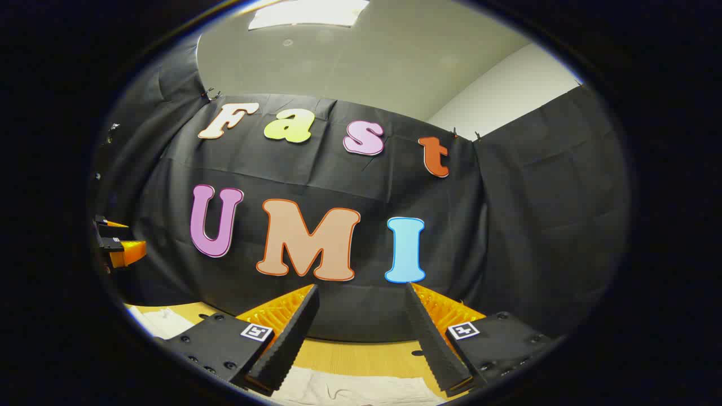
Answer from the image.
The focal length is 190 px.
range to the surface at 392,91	58.1 in
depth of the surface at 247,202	21.7 in
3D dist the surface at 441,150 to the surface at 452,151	3.8 in
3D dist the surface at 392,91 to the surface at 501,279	77.9 in
